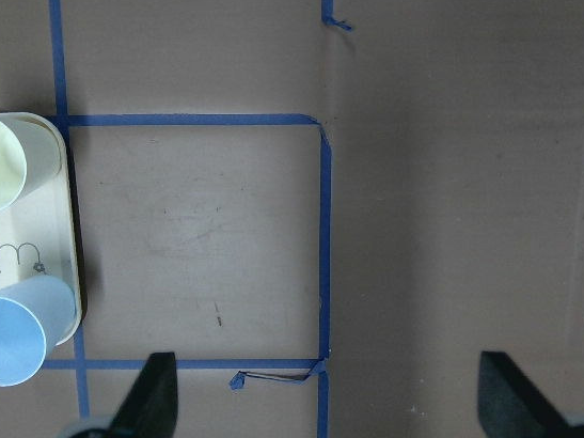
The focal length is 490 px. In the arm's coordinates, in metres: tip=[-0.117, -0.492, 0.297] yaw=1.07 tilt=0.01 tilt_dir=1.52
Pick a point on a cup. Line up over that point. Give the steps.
Cup: pixel (8, 330)
Going straight down, the gripper lands at: (307, 209)
Gap right in the image ≈ -0.275 m
Gap up in the image ≈ -0.102 m
Image right, in the arm's axes = (cos(yaw), sin(yaw)) = (cos(1.07), sin(1.07)) = (0.480, 0.877)
Image up, in the arm's axes = (-sin(yaw), cos(yaw)) = (-0.877, 0.480)
Move = gap right · image right + gap up · image up = -0.275 · (0.480, 0.877) + (-0.102) · (-0.877, 0.480) = (-0.043, -0.290) m
Target = tip + move = (-0.117, -0.492) + (-0.043, -0.290) = (-0.160, -0.782) m
Distance to move = √((-0.043)² + (-0.290)²) = 0.293 m
Already lined up (within 0.02 m)? 0.293 ≥ 0.02, so no
